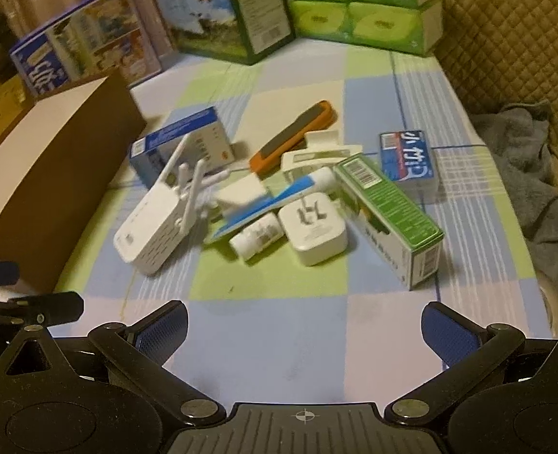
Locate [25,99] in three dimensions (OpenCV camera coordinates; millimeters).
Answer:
(-932, -449, 1017)

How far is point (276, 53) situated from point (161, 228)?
0.44m

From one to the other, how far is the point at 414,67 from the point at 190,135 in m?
0.34

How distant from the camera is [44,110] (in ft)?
1.87

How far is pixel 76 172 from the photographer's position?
42.1 cm

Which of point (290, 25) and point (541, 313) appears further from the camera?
point (290, 25)

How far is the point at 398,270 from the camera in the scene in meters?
0.28

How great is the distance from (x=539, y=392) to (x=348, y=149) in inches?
13.11

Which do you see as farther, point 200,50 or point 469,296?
point 200,50

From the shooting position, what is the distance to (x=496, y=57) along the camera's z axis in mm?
599

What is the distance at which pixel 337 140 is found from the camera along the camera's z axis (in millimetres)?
376

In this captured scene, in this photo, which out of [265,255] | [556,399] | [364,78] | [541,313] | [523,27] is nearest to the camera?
[556,399]

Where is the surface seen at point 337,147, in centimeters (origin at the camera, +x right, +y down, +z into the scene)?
(6.1, -8.4, 36.9)

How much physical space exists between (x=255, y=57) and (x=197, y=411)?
0.63 m

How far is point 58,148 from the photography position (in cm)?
38.7

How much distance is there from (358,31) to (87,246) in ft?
1.73

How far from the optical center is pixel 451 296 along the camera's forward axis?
10.24 inches

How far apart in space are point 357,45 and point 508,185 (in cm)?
35.8

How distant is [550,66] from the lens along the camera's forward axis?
568 mm

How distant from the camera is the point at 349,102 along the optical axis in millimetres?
460

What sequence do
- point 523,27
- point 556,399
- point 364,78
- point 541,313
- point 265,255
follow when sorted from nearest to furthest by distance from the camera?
point 556,399, point 541,313, point 265,255, point 364,78, point 523,27

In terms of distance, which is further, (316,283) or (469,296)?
(316,283)

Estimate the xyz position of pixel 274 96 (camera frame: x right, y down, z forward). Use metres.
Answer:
(-0.008, -0.193, 0.512)
